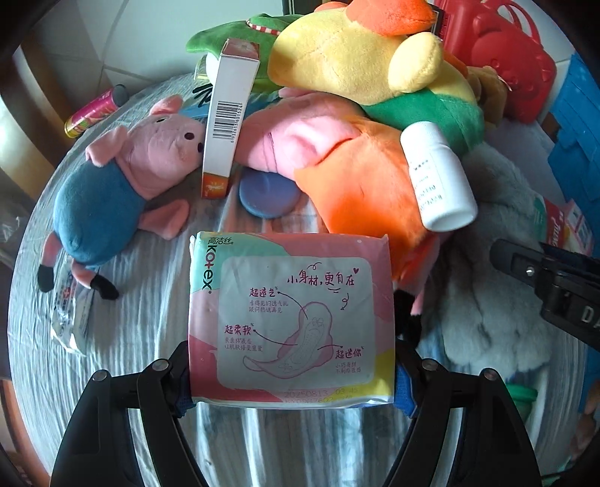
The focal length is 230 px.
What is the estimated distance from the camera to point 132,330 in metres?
0.16

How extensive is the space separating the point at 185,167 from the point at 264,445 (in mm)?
214

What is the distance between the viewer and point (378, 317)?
7.6 cm

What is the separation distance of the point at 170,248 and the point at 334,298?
0.17 metres

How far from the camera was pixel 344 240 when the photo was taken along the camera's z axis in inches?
3.33

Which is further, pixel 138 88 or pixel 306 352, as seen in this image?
pixel 138 88

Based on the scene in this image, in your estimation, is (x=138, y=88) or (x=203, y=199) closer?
(x=203, y=199)

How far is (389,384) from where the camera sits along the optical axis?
0.07 metres

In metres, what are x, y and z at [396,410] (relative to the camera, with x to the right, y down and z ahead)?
(0.072, 0.109, 0.126)

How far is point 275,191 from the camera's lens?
189mm

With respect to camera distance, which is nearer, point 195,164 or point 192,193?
point 195,164

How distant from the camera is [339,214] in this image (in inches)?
4.81

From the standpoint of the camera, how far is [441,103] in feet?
0.33

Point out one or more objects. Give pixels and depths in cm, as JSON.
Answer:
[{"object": "smooth white cylindrical bottle", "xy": [437, 176], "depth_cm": 7.8}, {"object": "bench", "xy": [143, 337], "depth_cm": 15.5}]

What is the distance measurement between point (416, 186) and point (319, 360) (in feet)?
0.26

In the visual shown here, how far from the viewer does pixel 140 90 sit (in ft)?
1.20

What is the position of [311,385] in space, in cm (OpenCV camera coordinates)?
(0.5, 4.4, 6.9)

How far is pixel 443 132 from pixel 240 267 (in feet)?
0.48
